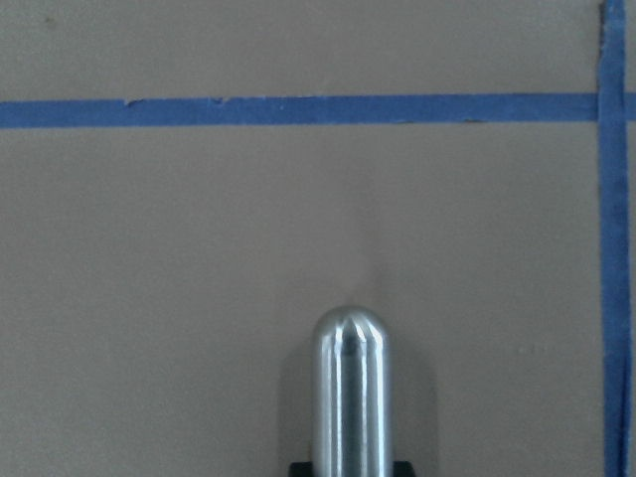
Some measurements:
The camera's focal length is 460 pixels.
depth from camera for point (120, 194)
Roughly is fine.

The photo places point (120, 194) at a depth of 16 cm.

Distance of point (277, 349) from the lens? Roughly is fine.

In this image, the depth of point (277, 349) is roughly 16 cm.

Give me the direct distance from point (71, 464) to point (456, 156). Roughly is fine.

The distance of point (71, 464) from point (456, 156) is about 17 cm.

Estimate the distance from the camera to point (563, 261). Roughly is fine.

Point (563, 261) appears at a camera distance of 16 cm.

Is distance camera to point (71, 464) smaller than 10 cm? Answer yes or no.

No.

